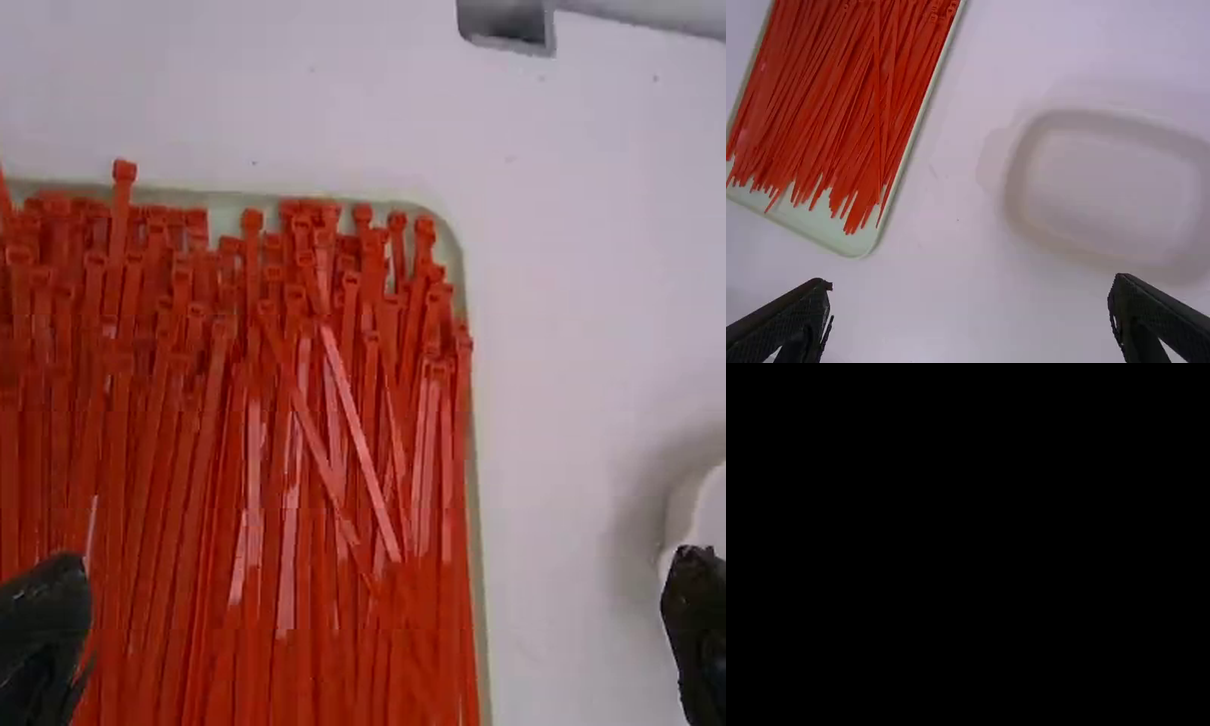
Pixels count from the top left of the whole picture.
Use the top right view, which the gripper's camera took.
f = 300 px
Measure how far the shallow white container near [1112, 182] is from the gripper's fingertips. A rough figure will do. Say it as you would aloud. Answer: twenty-four centimetres
